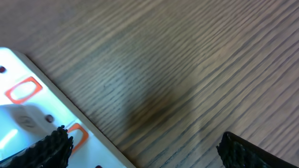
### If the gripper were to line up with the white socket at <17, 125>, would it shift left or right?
left

